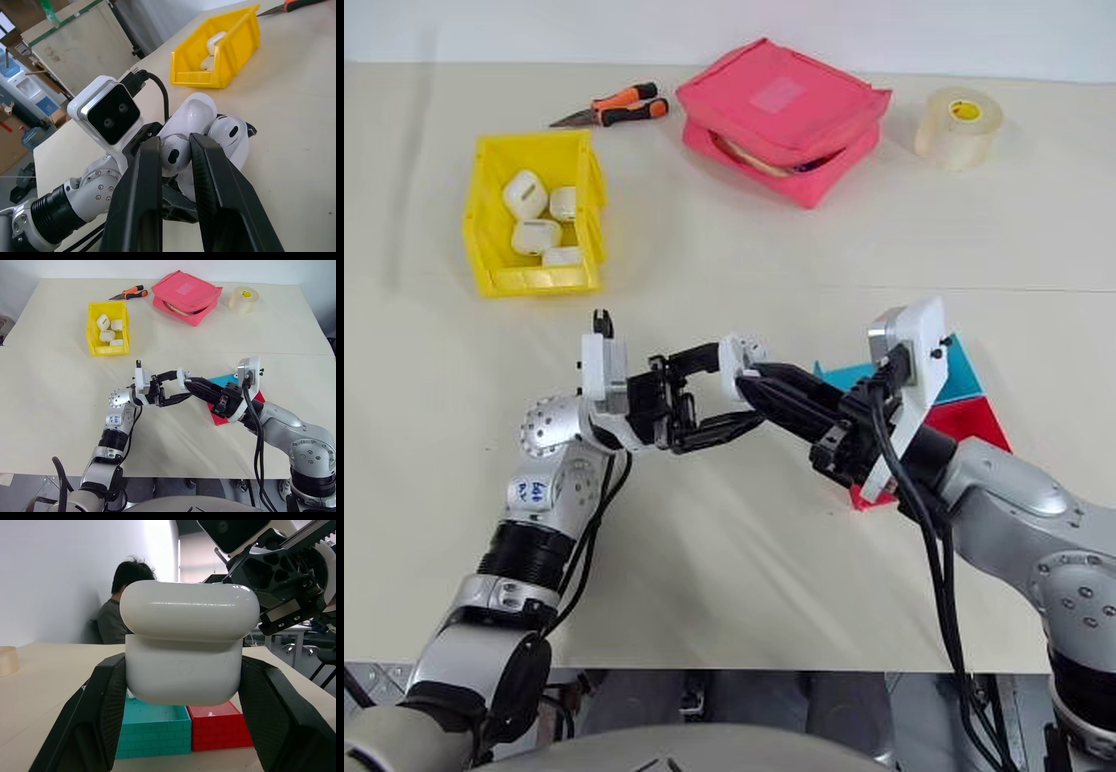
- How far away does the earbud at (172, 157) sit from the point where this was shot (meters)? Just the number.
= 0.095
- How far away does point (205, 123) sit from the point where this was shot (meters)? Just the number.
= 0.118
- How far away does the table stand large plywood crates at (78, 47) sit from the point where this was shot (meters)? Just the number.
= 1.050
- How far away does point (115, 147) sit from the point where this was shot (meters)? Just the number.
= 0.183
